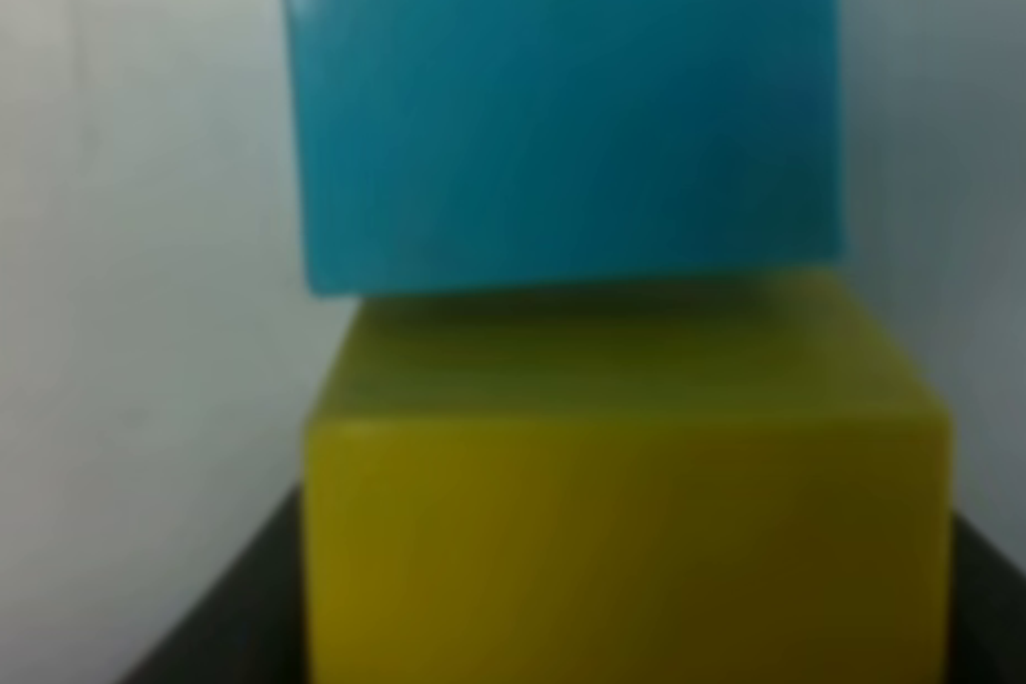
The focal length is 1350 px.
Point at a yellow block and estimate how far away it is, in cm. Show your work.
Pixel: (640, 505)
Opposite edges: (305, 499), (949, 499)
Size in pixels = 949 - 305 = 644 px
Actual size: about 4.2 cm
Distance = focal length * actual size / size in pixels = 1350 * 4.2 / 644 = 8.8 cm
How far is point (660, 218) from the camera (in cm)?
9.6
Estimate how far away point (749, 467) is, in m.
0.09
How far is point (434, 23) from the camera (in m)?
0.09
